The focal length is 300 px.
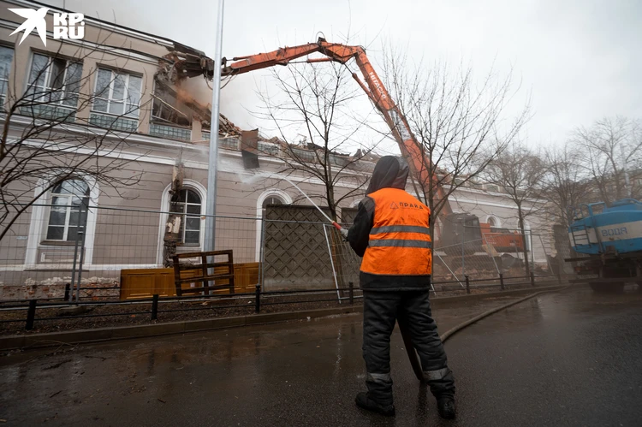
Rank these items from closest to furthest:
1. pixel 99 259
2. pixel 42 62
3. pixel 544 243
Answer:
1. pixel 99 259
2. pixel 42 62
3. pixel 544 243

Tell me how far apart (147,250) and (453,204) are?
16.3 meters

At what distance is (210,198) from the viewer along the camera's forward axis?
7.30 metres

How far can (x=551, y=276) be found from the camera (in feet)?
43.3

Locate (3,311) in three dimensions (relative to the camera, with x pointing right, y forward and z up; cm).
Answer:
(-564, 531, -175)

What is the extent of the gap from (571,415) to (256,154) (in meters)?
11.8

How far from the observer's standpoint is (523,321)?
532cm

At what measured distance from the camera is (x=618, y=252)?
837 centimetres

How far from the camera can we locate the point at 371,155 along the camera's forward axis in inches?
407

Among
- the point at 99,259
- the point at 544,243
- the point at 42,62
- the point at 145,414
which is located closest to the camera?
the point at 145,414

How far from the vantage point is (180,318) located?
5.21 meters

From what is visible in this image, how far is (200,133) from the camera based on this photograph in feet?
40.9

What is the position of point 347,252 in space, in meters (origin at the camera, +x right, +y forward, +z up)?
(0.72, 8.22, -1.08)

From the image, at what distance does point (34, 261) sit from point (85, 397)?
5551 millimetres

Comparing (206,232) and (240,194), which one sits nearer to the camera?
(206,232)

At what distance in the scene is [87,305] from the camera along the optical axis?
18.2 ft

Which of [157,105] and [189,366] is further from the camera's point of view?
[157,105]

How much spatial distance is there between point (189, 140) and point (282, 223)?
22.1 feet

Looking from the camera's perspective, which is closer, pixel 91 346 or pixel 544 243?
pixel 91 346

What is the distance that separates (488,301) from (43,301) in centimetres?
1048

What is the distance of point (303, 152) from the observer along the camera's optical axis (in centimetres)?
1333

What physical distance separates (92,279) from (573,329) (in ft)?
31.6

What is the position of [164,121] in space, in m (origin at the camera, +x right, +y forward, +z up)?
(-6.57, 12.56, 3.89)
